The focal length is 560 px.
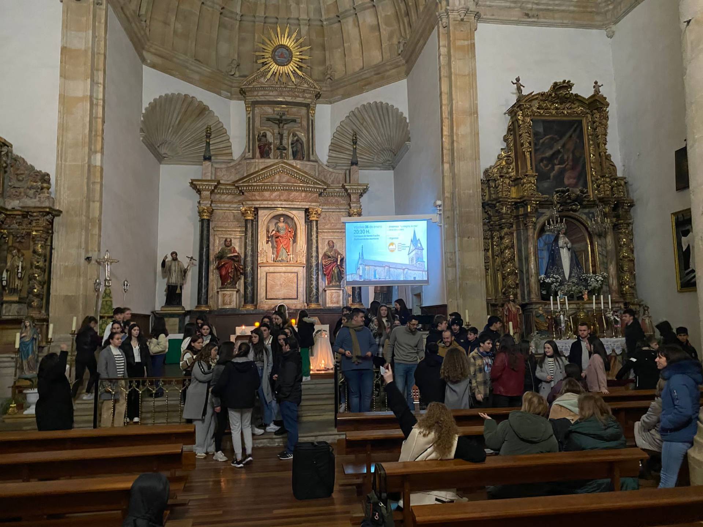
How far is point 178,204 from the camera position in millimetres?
16594

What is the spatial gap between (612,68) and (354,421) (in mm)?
11380

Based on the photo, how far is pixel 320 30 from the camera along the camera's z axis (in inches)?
688

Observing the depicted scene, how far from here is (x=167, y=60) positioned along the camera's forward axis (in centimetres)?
1505

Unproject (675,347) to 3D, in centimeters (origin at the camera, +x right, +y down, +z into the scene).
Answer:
(265, 69, 455)

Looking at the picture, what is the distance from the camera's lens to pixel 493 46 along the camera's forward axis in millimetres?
12727

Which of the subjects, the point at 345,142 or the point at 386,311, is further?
the point at 345,142

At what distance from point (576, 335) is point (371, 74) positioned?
31.3ft

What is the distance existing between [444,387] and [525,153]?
721cm

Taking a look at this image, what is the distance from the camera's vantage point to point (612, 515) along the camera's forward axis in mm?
3232

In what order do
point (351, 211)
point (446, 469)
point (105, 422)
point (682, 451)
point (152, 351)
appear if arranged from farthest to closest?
point (351, 211)
point (152, 351)
point (105, 422)
point (682, 451)
point (446, 469)

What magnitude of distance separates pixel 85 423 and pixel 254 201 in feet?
29.4

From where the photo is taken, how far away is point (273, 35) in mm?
16984

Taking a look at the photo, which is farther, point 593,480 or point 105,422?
point 105,422

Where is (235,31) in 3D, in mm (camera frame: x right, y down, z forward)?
(-3557, -7119, 17047)

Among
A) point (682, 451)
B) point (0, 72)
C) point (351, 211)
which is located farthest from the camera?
point (351, 211)

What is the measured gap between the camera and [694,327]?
10258 mm

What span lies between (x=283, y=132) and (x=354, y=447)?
516 inches

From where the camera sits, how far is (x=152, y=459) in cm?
456

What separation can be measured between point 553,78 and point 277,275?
8769 millimetres

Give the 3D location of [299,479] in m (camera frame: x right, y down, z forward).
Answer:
(-0.47, 1.95, 5.00)

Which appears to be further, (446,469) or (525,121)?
(525,121)

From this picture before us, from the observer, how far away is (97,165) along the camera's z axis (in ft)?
36.5
